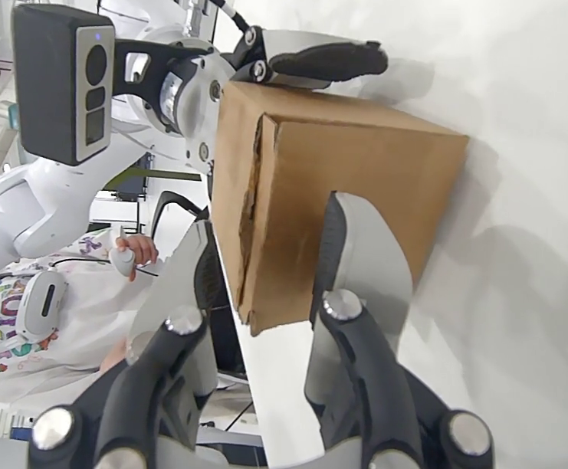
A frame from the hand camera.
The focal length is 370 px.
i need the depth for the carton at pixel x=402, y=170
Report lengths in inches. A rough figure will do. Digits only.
5

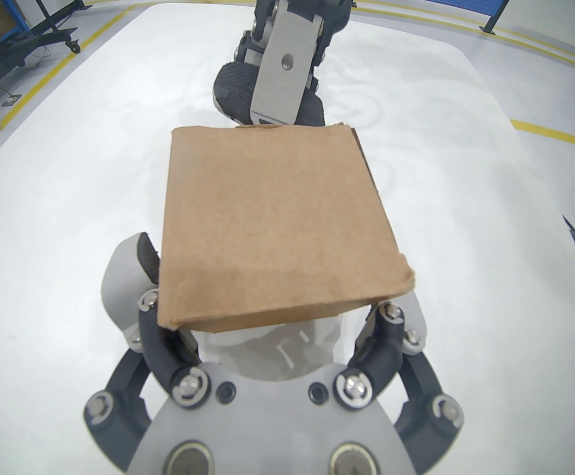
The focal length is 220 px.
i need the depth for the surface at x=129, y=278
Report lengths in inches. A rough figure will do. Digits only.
3

